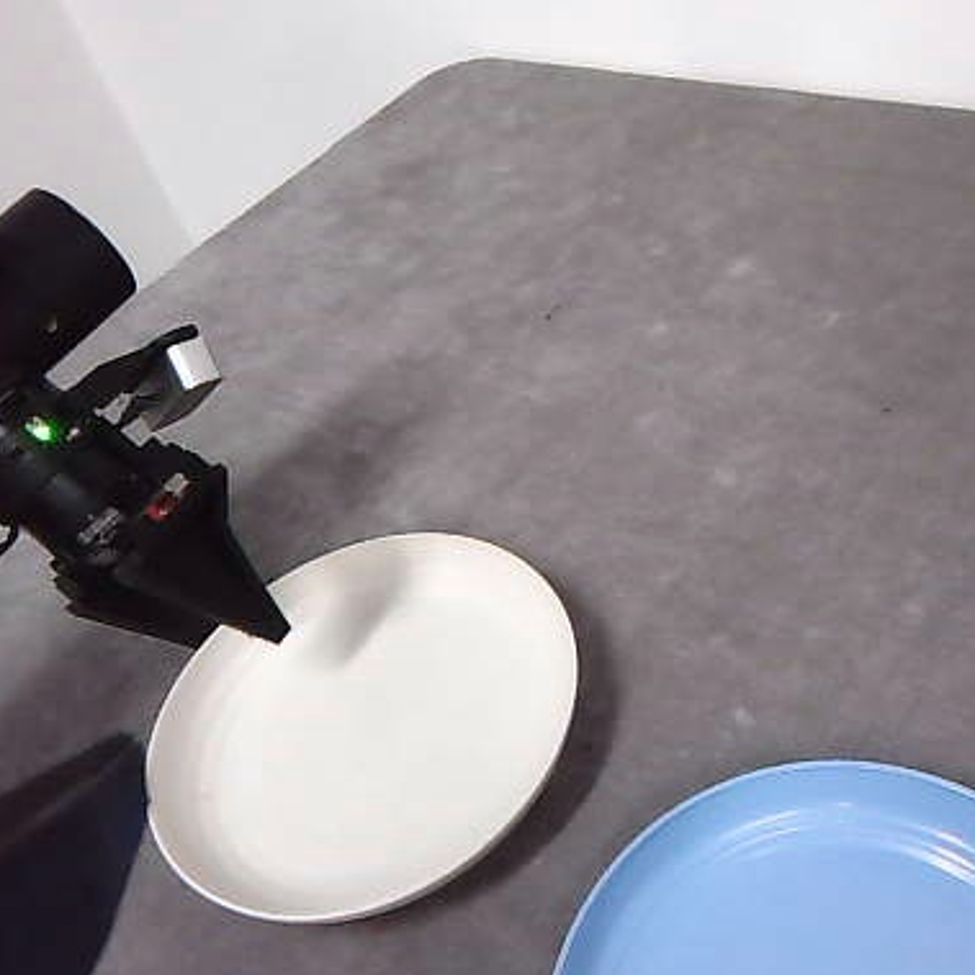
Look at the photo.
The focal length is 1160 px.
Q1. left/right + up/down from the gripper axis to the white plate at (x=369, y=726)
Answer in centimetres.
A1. It's 9.1 centimetres left and 21.7 centimetres down.

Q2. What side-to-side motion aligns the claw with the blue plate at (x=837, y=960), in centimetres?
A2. Looks like 9.3 centimetres right.

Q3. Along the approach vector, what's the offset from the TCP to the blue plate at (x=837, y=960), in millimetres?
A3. About 217 millimetres.

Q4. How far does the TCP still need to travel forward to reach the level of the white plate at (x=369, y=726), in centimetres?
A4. 34.5 centimetres in the pointing direction.

